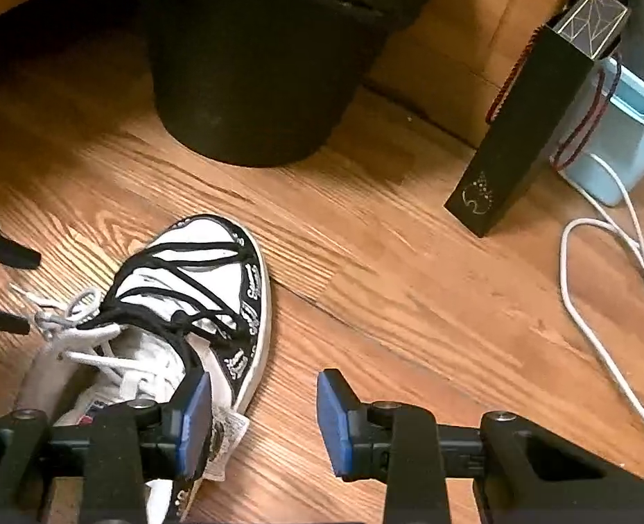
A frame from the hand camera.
Can you see whether point (446, 96) or the black lined bin at (264, 49) is farther from the camera?
Options: the black lined bin at (264, 49) | point (446, 96)
=> point (446, 96)
what depth is the black paper bag at (520, 139) at
Options: 41.3 centimetres | 25.2 centimetres | 67.8 centimetres
=> 41.3 centimetres
Using depth, how far is the black lined bin at (264, 49) from the blue basket at (631, 139)?
Options: 44.6 centimetres | 74.3 centimetres
=> 44.6 centimetres
Tell me how much more distant point (390, 122) is than point (392, 332).
Options: 16.9 centimetres | 9.9 centimetres
=> 16.9 centimetres
Which has the larger depth value, the blue basket at (631, 139) or point (231, 256)?
Options: point (231, 256) | the blue basket at (631, 139)
=> the blue basket at (631, 139)
distance camera point (524, 193)
Options: 21.3 centimetres | 34.8 centimetres | 56.8 centimetres
=> 56.8 centimetres
Find which of point (369, 366) and point (28, 80) lies farther from the camera.
Options: point (28, 80) | point (369, 366)
=> point (28, 80)
How far is the black paper bag at (520, 139) away from point (446, 96)?
Options: 52.4 centimetres | 30.2 centimetres | 10.0 centimetres | 17.4 centimetres
=> 17.4 centimetres
